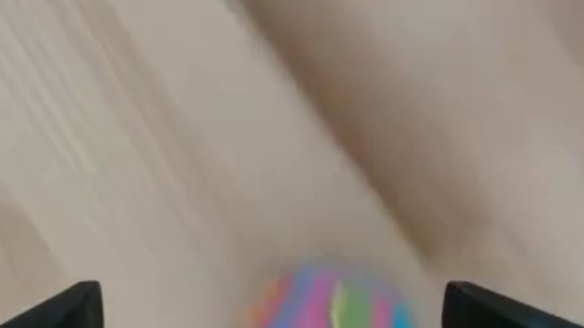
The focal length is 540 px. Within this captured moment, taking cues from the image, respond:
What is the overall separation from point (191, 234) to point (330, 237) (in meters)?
0.049

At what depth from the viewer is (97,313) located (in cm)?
9.6

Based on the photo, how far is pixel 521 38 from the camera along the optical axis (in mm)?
279

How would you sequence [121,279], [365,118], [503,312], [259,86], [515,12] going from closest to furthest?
1. [503,312]
2. [259,86]
3. [121,279]
4. [515,12]
5. [365,118]

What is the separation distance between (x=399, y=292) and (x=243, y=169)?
0.061 meters

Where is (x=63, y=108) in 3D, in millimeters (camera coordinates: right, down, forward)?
(-82, -20, 188)

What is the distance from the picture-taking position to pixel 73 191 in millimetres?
194

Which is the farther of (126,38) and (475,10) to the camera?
(475,10)

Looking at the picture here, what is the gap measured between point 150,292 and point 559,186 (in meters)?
0.212

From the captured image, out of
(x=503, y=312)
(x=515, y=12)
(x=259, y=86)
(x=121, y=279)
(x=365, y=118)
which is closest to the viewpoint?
(x=503, y=312)

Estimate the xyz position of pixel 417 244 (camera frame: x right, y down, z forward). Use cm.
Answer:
(6.9, 4.6, 31.1)

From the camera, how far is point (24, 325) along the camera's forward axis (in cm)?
7.8

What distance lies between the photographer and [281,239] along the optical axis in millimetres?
174

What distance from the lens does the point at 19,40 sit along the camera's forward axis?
18.8 cm

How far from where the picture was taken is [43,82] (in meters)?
0.189

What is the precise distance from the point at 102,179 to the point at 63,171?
1.7 centimetres

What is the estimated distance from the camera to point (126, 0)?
172 mm

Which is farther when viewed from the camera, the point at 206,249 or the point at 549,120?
the point at 549,120

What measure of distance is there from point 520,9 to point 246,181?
179 mm

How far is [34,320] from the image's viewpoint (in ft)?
0.261

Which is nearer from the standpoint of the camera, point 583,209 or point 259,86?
point 259,86

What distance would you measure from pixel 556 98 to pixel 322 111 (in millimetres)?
115

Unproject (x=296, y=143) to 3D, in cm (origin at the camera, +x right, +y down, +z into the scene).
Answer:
(0.1, -0.6, 16.6)
